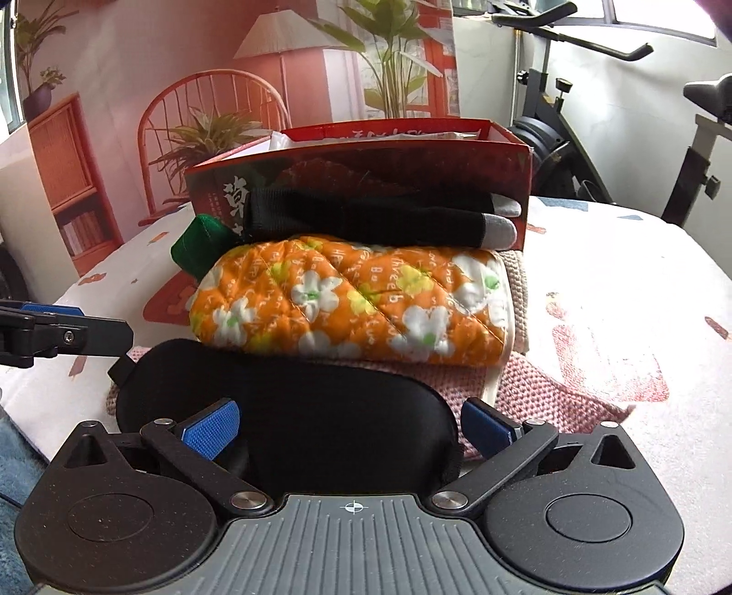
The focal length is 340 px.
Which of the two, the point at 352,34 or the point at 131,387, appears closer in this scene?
the point at 131,387

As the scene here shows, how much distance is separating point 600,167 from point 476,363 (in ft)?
4.214

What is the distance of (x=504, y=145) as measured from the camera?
0.206 meters

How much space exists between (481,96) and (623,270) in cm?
122.6

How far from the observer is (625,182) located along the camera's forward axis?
0.849 meters

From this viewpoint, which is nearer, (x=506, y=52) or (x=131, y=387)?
(x=131, y=387)

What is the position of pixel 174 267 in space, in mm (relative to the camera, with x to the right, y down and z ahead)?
(-243, -73, 423)

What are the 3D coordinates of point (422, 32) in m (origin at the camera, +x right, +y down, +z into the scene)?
(0.198, -0.815, 0.699)

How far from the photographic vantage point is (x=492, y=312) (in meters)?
0.188

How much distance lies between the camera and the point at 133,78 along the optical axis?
22.86 inches

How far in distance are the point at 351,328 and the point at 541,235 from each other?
320mm

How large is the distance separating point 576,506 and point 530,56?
5.405ft

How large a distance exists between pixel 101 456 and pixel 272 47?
0.949 m

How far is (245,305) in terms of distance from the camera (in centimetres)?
20.1

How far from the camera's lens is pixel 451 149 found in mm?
220

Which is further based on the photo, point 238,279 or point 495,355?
point 238,279

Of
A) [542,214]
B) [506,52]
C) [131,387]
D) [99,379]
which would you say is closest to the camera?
[131,387]

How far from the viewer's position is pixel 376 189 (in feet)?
0.837

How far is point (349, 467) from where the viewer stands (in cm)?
12.9

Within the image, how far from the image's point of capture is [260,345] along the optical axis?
19.2cm

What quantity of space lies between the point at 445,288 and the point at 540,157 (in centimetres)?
102.3

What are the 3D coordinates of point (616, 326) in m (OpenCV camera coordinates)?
(0.230, 0.005, 0.233)

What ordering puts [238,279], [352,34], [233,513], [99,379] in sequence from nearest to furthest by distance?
[233,513], [238,279], [99,379], [352,34]
